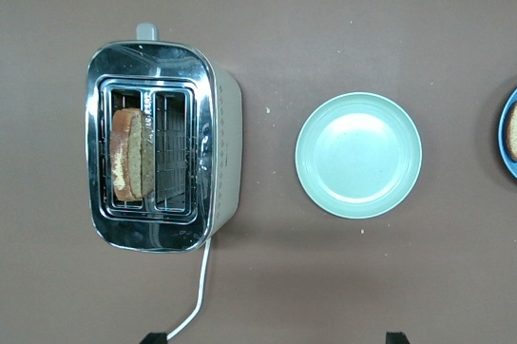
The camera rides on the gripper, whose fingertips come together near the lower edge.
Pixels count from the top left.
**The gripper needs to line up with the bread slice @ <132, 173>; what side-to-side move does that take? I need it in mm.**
175 mm to the left.

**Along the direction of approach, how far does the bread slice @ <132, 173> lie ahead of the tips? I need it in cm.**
24.4 cm.

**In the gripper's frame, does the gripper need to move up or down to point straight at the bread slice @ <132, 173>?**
Up.

